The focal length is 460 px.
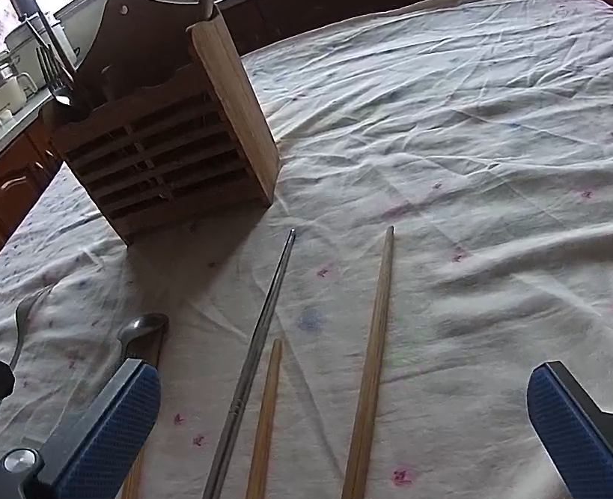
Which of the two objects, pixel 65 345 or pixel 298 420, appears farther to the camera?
pixel 65 345

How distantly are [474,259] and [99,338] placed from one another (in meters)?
0.244

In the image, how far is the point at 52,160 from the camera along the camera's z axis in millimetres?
1289

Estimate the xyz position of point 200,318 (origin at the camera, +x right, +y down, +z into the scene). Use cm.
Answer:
(-6.4, 4.1, 27.0)

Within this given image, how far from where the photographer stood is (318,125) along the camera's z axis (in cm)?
40.1

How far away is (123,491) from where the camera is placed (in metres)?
0.195

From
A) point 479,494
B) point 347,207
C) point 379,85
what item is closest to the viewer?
point 479,494

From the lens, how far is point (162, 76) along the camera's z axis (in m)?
0.323

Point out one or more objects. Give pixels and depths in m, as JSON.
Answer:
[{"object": "metal chopstick", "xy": [239, 407], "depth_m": 0.212}]

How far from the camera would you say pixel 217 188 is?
13.07 inches

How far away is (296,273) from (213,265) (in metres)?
0.067

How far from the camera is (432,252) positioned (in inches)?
9.40

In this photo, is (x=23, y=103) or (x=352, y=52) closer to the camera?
(x=352, y=52)

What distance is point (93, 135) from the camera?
1.009 ft

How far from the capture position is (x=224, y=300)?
0.274m

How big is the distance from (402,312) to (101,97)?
0.291m

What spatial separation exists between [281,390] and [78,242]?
1.016 ft

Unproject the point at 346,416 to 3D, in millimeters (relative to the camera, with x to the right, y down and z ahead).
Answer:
(16, 71, 187)
